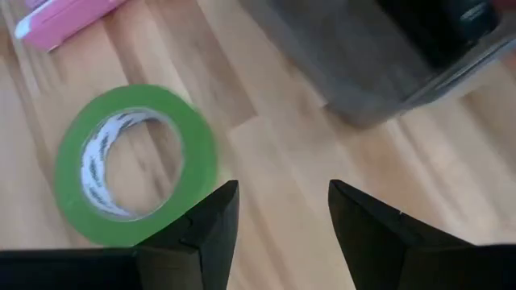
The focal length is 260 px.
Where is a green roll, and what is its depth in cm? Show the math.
Location: (131, 104)
Opposite edges: (61, 211), (199, 114)
Size in the image = √((199 - 61)² + (211 - 114)²) = 169 px
Actual size ≈ 12.7 cm
Depth = focal length × actual size / size in the image = 260 × 12.7 / 169 = 19.5 cm
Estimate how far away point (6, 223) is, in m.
0.218
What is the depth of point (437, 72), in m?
0.199
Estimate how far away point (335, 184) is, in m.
0.101
